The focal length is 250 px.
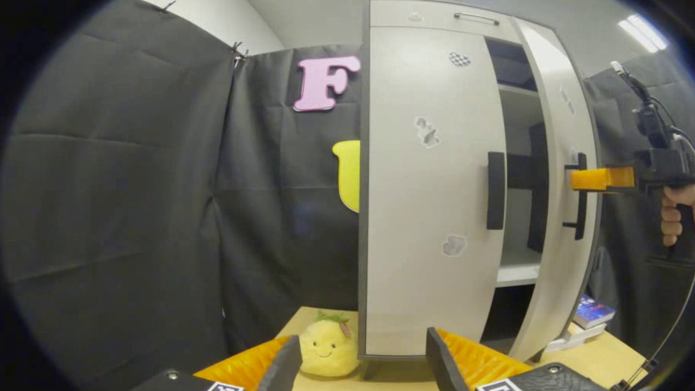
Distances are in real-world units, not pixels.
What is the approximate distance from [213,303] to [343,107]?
1.14 m

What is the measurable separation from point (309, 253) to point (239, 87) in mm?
959

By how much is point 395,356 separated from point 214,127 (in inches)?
46.31

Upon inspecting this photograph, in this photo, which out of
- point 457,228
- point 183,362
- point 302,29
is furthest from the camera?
point 302,29

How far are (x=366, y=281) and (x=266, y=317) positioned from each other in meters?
0.85

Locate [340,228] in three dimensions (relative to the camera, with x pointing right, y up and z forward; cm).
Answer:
(-3.2, -15.9, 103.6)

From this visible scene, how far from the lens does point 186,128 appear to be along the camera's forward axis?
801 millimetres

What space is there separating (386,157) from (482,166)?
185 mm

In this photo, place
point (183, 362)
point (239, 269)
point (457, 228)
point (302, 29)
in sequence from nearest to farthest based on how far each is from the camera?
point (457, 228) → point (183, 362) → point (239, 269) → point (302, 29)

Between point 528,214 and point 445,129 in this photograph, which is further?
point 528,214

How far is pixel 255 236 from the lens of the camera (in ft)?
3.34

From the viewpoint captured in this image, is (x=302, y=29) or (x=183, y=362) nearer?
(x=183, y=362)

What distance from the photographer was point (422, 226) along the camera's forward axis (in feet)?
1.43

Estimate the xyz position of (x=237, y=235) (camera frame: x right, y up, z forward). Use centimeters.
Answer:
(-49.3, -19.5, 101.1)

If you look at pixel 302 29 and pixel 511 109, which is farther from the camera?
pixel 302 29

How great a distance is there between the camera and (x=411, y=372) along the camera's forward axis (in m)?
0.53

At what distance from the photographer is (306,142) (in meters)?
1.05

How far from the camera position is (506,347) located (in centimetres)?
41.5

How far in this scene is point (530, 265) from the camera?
48.6 cm

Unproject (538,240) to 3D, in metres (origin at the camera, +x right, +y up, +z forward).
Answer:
(0.594, -0.147, 0.592)

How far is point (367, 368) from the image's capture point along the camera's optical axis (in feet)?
1.74

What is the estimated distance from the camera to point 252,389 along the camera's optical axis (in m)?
0.07

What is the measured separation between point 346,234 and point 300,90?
2.629ft
